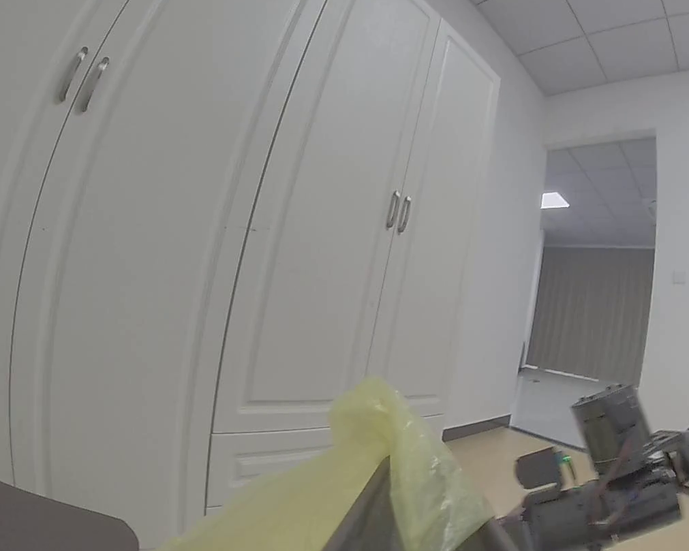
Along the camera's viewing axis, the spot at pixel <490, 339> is 229.7 cm out.
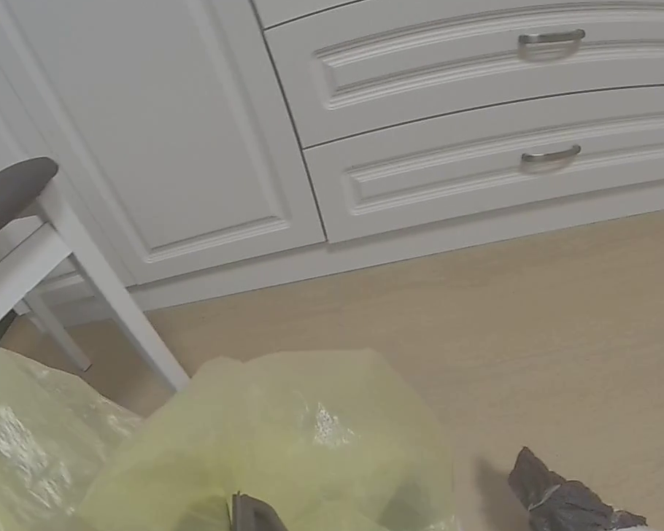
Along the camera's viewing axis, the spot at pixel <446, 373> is 53.2 cm out.
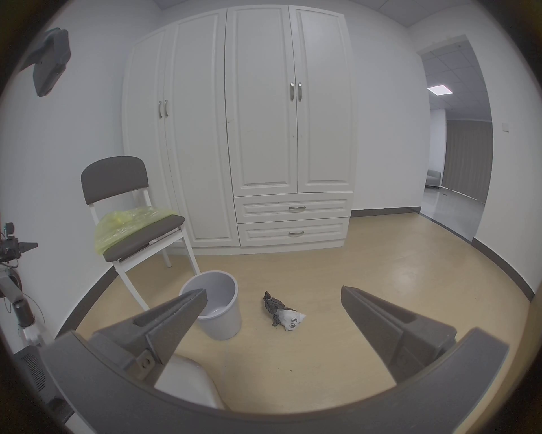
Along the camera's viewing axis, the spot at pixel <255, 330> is 54.4 cm out.
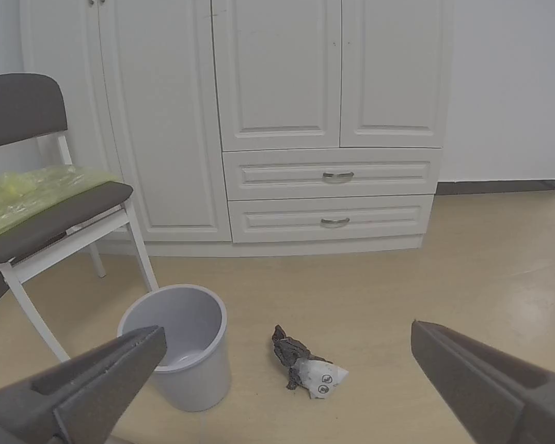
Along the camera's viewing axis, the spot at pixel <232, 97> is 78.8 cm out.
